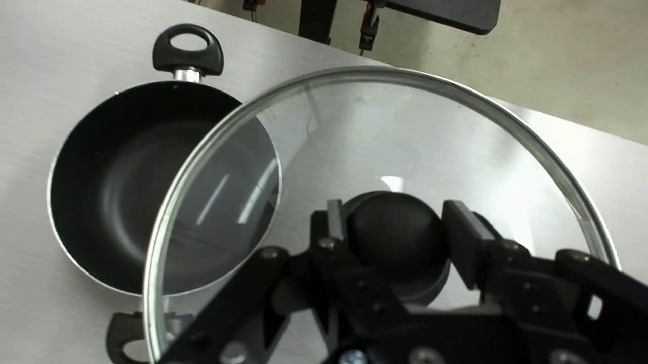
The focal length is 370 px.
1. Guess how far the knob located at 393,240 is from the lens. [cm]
around 15.2 cm
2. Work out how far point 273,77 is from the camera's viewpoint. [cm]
around 56.3 cm
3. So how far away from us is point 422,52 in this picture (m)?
around 1.484 m
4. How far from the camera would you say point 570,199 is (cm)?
around 22.1 cm
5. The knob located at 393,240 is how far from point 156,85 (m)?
around 0.380 m
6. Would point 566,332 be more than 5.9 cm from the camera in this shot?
yes
